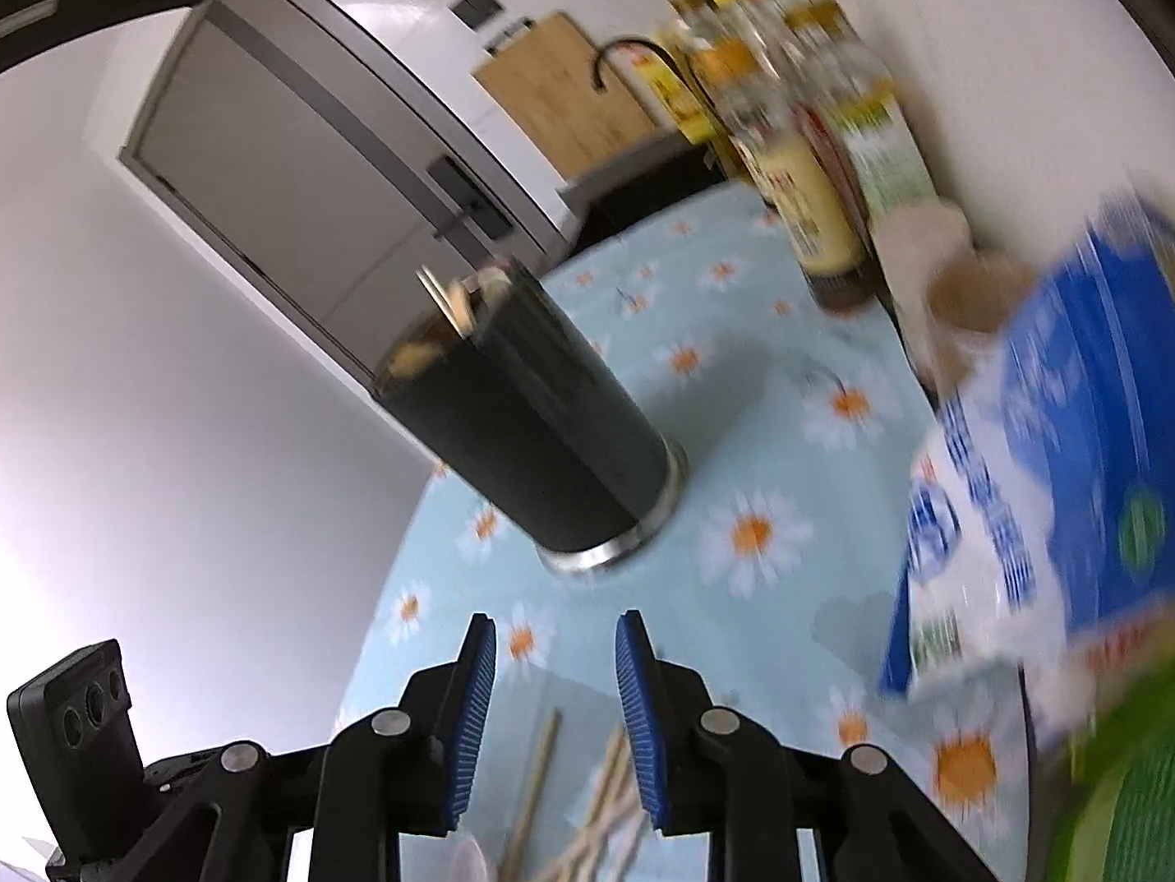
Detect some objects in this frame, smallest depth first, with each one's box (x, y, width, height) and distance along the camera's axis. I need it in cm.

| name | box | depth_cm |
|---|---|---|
| glass sauce bottle | [695, 36, 178, 276] | 21.2 |
| yellow package | [627, 47, 91, 98] | 78.0 |
| wooden cutting board | [472, 12, 186, 169] | 80.4 |

